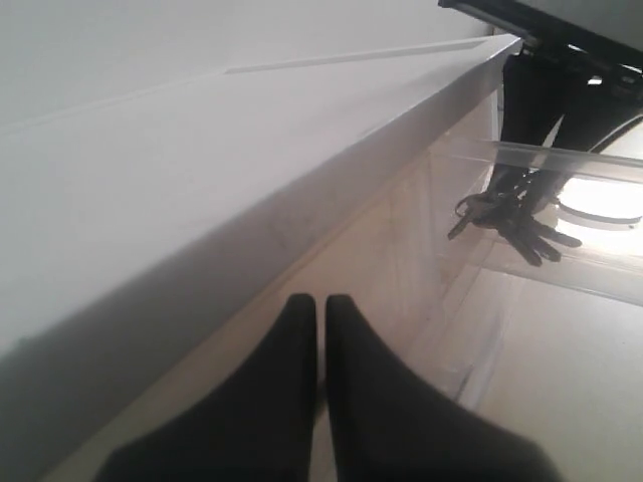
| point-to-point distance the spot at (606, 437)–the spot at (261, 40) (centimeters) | 39.4 |
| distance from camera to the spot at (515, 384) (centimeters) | 36.4 |
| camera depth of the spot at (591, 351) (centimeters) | 38.0 |
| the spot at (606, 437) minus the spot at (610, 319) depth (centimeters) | -9.7 |
